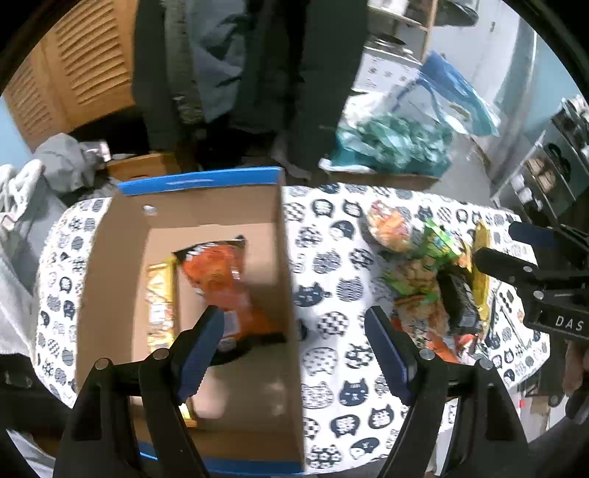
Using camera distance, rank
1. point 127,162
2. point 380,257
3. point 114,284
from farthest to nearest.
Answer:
point 127,162
point 380,257
point 114,284

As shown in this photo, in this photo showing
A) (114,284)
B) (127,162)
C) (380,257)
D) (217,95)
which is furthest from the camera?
(127,162)

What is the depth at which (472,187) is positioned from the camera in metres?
0.995

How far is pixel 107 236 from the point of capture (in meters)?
0.210

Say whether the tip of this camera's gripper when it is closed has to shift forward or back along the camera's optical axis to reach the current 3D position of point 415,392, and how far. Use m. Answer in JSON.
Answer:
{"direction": "back", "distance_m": 0.074}

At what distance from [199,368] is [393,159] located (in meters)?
0.460

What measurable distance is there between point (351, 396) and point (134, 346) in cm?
29.2

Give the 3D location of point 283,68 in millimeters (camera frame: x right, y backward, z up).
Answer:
(-23, -408, 422)

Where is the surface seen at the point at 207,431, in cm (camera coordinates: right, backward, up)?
(-10.6, -19.3, -22.5)

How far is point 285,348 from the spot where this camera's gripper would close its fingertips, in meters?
0.156

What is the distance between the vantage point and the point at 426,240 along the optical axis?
294mm

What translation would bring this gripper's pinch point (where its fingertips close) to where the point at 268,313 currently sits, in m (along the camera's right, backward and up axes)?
(-0.031, -0.146, -0.048)

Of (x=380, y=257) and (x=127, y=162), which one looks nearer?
(x=380, y=257)

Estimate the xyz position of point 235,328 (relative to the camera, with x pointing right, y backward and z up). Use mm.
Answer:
(-54, -197, -76)

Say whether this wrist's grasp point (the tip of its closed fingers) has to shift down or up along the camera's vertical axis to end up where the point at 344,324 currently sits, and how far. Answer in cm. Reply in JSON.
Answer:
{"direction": "down", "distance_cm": 6.1}

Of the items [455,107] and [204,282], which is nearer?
[204,282]

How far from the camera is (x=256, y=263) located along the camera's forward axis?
0.308 metres

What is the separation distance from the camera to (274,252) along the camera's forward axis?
31.6 centimetres

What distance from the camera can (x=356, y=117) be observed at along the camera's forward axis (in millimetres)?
477

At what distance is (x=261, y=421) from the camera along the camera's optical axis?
0.212 metres

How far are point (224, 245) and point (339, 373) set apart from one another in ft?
0.668

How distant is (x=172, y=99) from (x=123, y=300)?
1.447 ft

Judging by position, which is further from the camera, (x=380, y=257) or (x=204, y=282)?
(x=380, y=257)

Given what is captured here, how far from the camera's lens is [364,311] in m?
0.274

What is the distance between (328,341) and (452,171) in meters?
1.304

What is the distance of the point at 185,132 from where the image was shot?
473mm

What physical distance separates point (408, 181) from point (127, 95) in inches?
32.01
